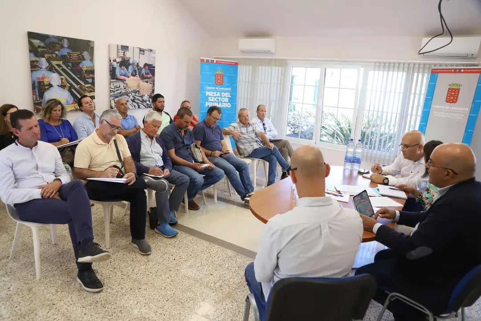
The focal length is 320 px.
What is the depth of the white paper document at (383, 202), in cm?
230.1
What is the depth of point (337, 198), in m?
2.34
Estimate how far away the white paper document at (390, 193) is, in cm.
255.3
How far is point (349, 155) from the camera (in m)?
3.33
